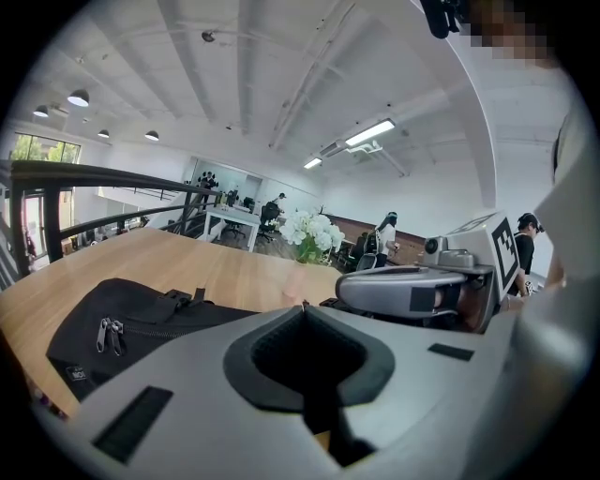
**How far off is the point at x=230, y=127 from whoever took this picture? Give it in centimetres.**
approximately 386.9 cm

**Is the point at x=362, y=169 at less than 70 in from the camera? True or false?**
false

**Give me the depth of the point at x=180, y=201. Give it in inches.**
approximately 118.7 in

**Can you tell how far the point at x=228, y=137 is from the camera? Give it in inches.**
approximately 166.9 in

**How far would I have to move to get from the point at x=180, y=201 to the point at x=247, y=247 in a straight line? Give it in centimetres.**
approximately 234.3 cm

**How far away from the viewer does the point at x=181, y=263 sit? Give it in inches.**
approximately 15.9 in

